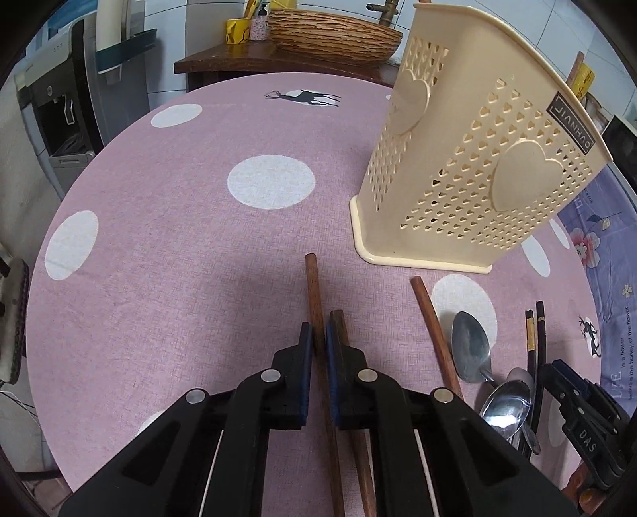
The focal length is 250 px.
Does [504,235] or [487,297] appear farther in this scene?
[487,297]

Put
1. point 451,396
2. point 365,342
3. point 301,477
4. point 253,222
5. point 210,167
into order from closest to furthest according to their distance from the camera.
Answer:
1. point 451,396
2. point 301,477
3. point 365,342
4. point 253,222
5. point 210,167

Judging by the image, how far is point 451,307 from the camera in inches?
6.15

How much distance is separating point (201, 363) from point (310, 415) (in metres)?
0.063

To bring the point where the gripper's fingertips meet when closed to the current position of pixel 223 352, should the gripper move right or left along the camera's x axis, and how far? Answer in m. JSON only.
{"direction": "left", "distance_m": 0.050}

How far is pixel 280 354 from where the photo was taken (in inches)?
3.78

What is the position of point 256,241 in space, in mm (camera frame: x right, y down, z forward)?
(-41, -17, 154)

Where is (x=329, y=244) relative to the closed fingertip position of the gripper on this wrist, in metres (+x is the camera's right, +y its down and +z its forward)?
(0.007, -0.050, 0.033)

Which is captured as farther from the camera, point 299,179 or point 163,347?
point 299,179

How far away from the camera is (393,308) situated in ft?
0.484

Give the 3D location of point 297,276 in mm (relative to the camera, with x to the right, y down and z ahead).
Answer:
(-13, 6, 147)

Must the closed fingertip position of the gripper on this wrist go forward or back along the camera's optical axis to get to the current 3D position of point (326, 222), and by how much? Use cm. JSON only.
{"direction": "forward", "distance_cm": 4.1}

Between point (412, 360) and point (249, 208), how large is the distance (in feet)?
0.487

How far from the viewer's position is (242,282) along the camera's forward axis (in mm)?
138

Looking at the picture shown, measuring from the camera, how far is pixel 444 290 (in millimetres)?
162

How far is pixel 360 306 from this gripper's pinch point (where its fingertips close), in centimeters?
3.1

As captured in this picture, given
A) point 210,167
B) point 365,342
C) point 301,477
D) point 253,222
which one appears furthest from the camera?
point 210,167

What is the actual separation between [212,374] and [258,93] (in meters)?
0.351

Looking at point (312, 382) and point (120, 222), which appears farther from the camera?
point (120, 222)

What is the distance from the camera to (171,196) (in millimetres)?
160

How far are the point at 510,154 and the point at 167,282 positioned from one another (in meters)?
0.195

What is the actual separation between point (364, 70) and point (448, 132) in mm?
589

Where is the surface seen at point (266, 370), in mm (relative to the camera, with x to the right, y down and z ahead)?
(-19, 37, 80)

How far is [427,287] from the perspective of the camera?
160 millimetres

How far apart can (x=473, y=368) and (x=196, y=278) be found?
182 millimetres

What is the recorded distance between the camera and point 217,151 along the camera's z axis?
195 millimetres

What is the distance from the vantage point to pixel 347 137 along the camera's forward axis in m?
0.242
